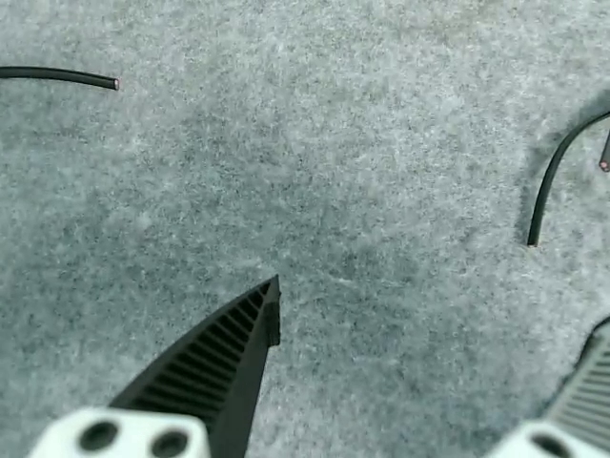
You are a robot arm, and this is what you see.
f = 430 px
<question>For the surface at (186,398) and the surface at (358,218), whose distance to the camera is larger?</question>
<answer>The surface at (358,218)</answer>
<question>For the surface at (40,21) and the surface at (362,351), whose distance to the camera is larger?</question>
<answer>The surface at (40,21)</answer>
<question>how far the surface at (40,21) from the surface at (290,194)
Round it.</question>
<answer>6 inches</answer>
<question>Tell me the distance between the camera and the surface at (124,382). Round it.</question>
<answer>7 inches</answer>
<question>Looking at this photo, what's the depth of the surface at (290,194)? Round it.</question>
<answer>7 inches</answer>
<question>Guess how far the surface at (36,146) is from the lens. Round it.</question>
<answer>8 inches</answer>
